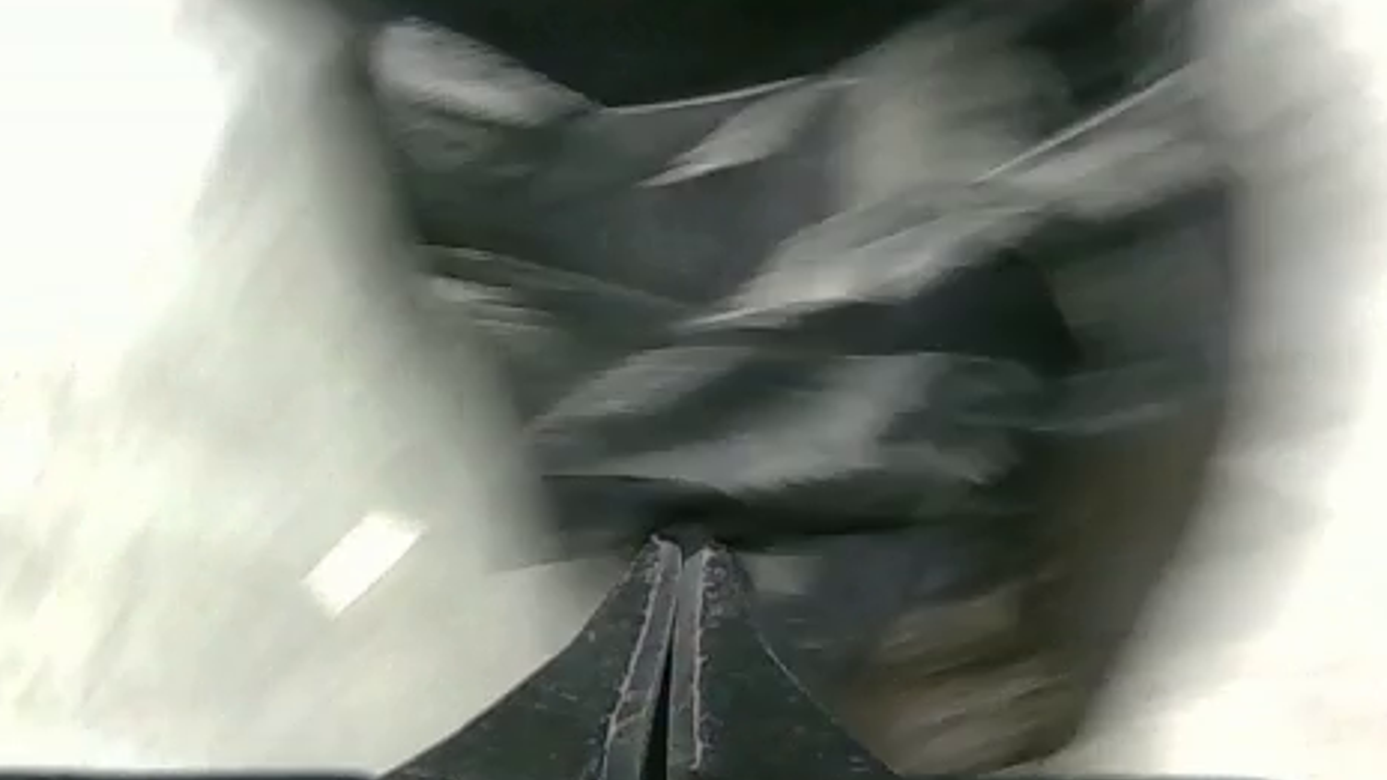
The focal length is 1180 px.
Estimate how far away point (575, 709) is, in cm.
9.2
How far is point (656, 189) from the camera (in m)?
0.21
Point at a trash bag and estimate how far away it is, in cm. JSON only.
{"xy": [772, 34], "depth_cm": 22.0}
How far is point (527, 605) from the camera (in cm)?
21.3
